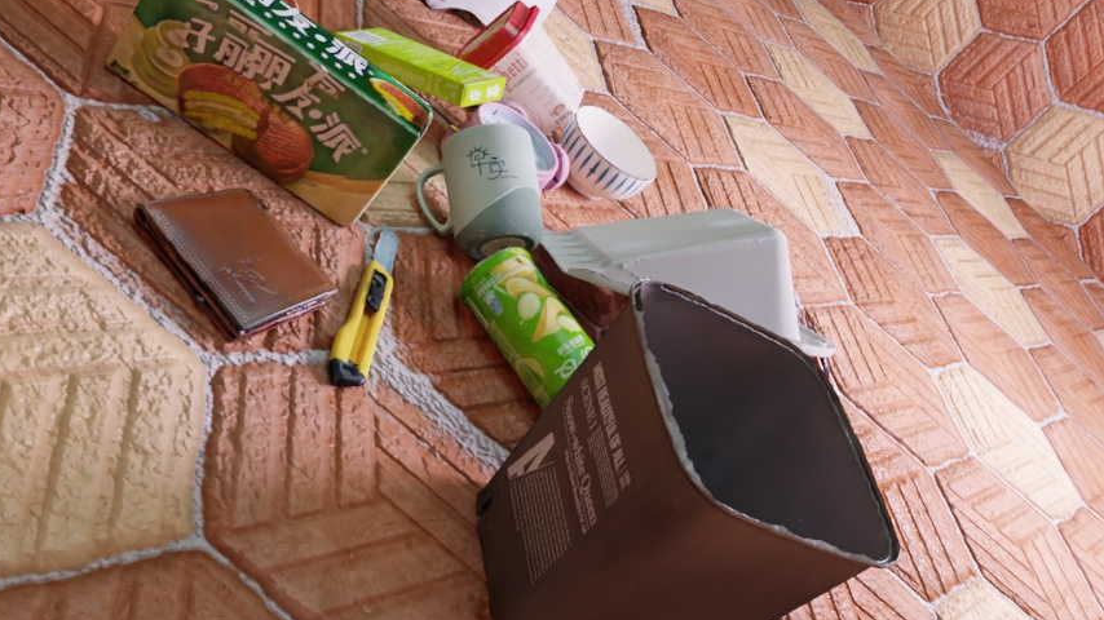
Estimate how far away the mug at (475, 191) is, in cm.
108.2
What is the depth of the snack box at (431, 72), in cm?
118.7
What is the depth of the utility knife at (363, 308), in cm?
94.0
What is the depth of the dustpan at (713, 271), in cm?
111.2
